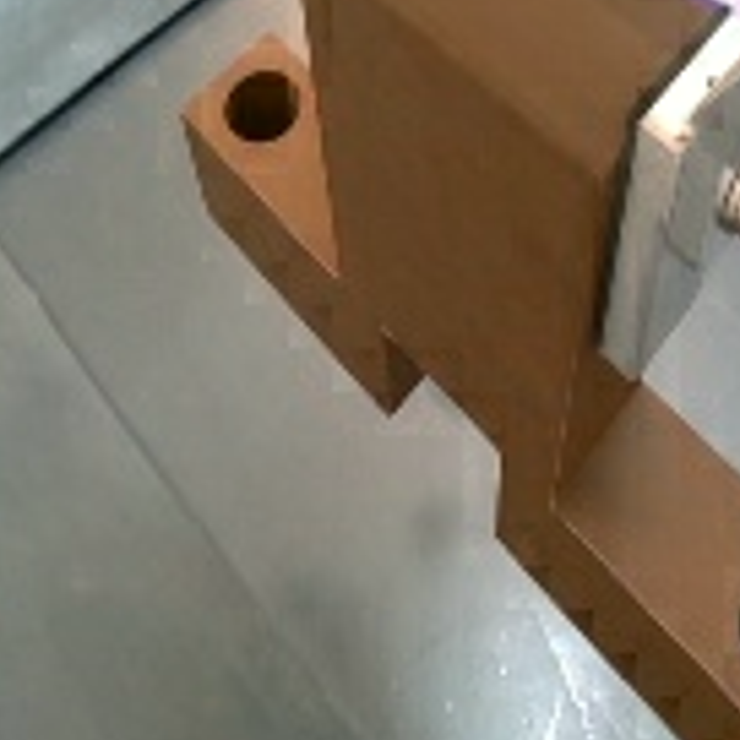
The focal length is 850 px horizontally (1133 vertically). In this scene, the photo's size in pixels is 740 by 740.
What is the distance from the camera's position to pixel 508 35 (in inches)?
4.36

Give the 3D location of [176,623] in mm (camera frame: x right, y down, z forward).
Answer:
(-79, 78, 360)

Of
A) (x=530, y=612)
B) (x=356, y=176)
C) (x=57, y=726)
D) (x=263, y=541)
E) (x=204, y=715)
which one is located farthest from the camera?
(x=263, y=541)

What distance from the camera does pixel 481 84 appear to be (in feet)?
0.356

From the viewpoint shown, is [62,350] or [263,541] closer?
[263,541]

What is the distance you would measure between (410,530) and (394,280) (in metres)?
0.261

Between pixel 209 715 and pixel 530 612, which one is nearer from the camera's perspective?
pixel 209 715

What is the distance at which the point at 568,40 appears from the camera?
0.360 feet

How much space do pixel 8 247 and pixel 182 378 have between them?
0.130 meters

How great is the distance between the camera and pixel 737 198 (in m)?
0.101

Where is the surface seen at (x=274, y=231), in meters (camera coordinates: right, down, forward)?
(-0.021, -0.024, 0.195)

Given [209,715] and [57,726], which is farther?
[209,715]

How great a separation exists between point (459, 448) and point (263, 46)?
0.795ft

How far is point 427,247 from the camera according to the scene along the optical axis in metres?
0.141

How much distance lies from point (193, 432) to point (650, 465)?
31.9 centimetres

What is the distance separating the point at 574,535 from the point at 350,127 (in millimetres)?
68

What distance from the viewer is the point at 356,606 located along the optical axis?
1.300ft

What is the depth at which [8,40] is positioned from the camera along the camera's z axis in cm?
52.6

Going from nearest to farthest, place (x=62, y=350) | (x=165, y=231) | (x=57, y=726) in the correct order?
(x=57, y=726) → (x=62, y=350) → (x=165, y=231)

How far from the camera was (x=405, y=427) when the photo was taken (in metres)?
0.432

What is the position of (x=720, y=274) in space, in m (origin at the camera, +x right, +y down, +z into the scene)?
(0.193, -0.039, 0.451)

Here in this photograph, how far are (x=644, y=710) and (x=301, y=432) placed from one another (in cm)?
19.2

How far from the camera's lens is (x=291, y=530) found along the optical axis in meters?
0.415
